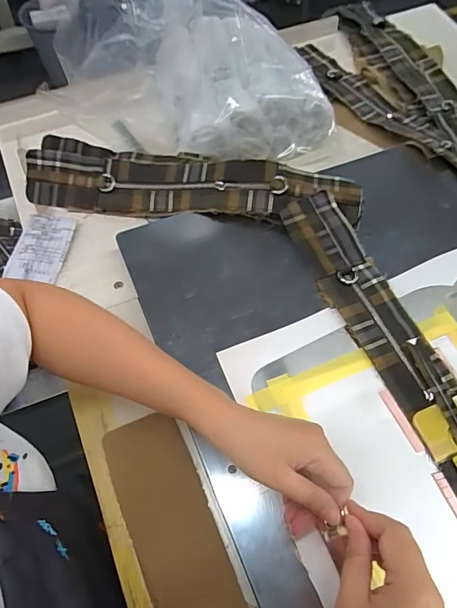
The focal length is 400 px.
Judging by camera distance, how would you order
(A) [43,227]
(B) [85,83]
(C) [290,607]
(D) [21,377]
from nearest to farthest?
(C) [290,607], (D) [21,377], (A) [43,227], (B) [85,83]

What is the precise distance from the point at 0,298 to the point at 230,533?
0.956ft

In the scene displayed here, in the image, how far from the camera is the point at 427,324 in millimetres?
443

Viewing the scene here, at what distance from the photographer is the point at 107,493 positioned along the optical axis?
374mm

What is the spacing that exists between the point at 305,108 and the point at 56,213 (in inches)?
14.40

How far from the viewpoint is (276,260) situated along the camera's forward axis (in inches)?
19.92

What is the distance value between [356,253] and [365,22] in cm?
52.2

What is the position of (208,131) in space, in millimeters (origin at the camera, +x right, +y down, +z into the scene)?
(-23, -213, 583)

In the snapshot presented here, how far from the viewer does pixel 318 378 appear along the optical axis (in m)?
0.408

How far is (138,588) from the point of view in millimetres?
321

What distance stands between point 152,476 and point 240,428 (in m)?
0.141

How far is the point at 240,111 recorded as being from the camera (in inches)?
22.92

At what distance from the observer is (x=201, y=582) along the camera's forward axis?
32.1 centimetres

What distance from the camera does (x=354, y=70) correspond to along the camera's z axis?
74.4 cm

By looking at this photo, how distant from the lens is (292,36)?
0.795m

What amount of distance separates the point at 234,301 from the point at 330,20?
1.949ft

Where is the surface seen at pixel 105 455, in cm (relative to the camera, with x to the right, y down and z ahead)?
(-12.8, 16.2, 39.9)

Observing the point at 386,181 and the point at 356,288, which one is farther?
the point at 386,181

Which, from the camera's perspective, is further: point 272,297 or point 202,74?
point 202,74

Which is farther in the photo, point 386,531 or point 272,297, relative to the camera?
point 272,297

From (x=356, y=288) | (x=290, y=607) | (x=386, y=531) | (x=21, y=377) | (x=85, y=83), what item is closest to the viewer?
(x=386, y=531)

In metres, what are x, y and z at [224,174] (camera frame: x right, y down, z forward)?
(-0.002, -0.155, 0.554)

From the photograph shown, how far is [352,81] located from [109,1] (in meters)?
0.371
